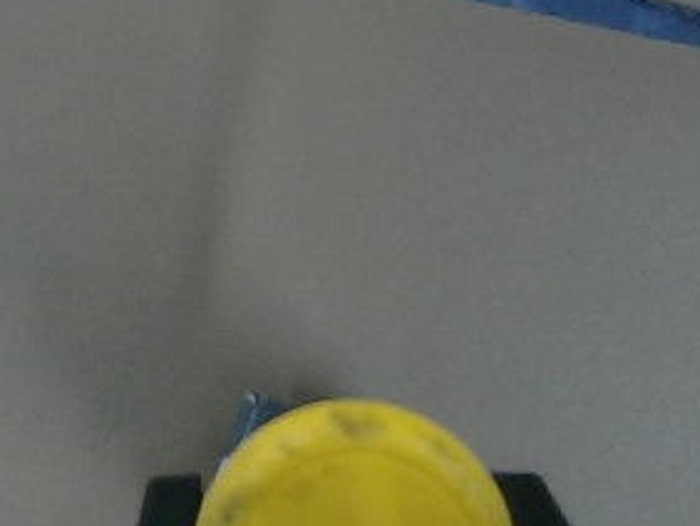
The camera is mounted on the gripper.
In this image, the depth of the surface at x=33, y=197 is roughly 21.2 centimetres.
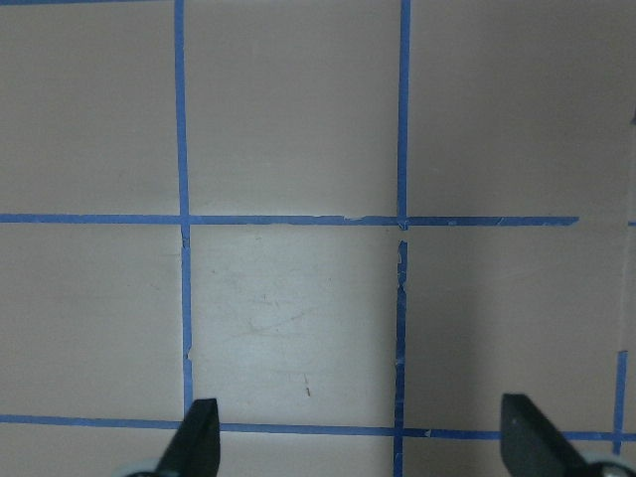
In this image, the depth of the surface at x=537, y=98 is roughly 47.9 centimetres.
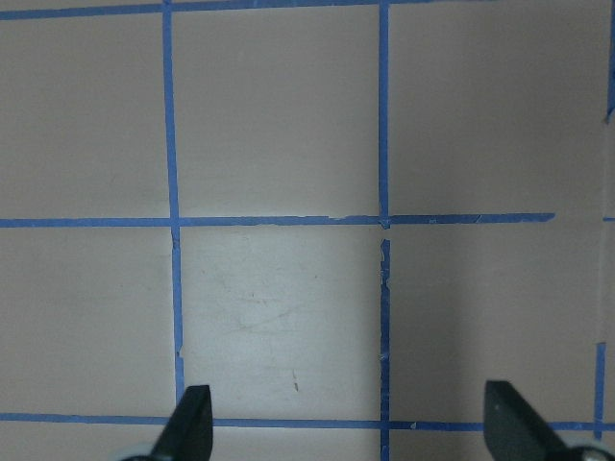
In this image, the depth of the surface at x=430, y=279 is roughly 50.2 centimetres.
